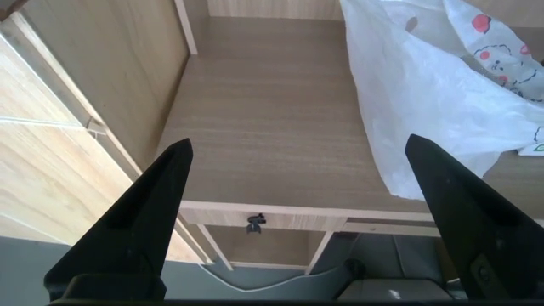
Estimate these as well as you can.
The bag at pixel 425,93 is how far from the camera in centimeters?
=> 30.0 cm.
Can you estimate how far the point at 87,68 is from the bag at pixel 425,93 in centimeters?
=> 37.7 cm.
So which is further, the point at 87,68 or the point at 369,236?
=> The point at 369,236.
How distant is the point at 369,236 from the point at 40,272 in centimeters?
=> 122.1 cm.
Verify: the point at 97,194 has smaller depth from the camera than the point at 495,257.
=> No.
How much distance lies between the point at 495,257 and the point at 97,194, point to point in centimeters?
=> 58.5 cm.
If I'm looking through this camera, how far away is the point at 204,94 in centimeters?
=> 52.2 cm.
